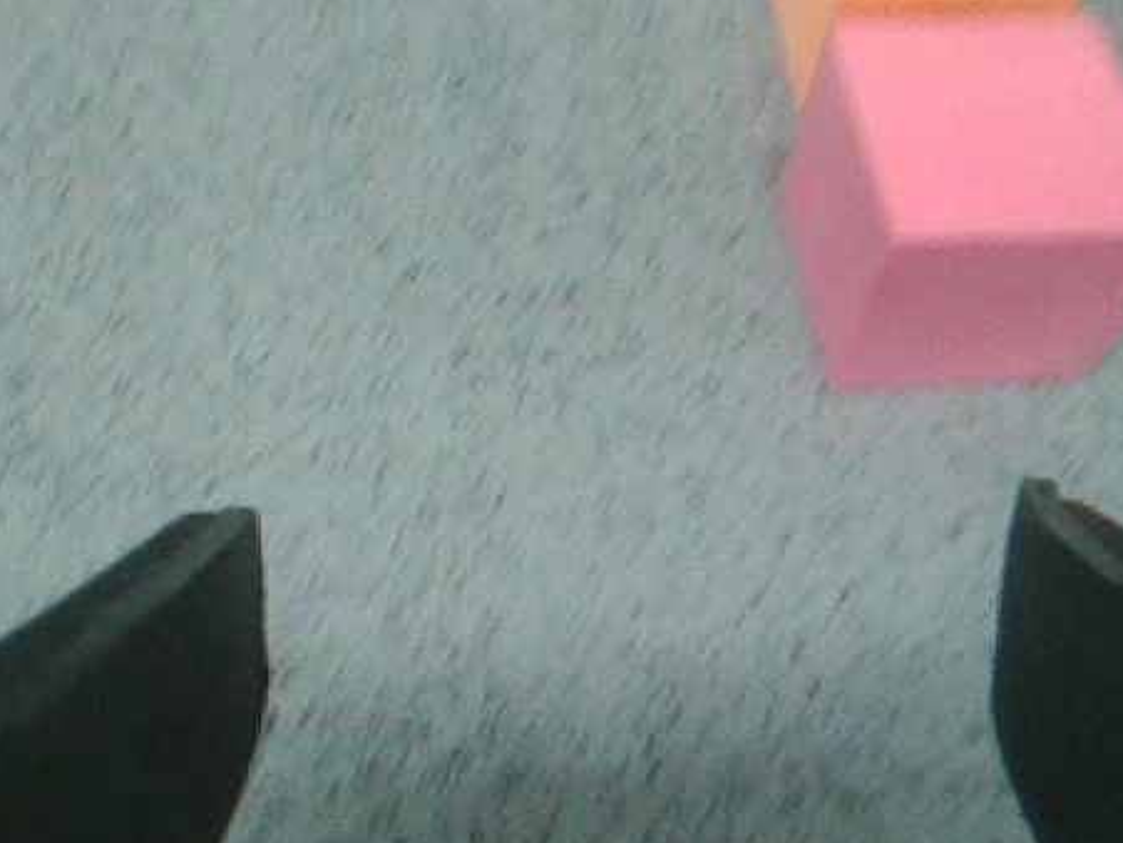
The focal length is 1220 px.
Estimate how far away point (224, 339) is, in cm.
26.6
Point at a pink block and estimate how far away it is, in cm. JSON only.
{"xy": [987, 205], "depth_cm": 22.9}
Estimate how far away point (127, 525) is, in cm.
24.0
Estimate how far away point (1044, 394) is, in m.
0.276
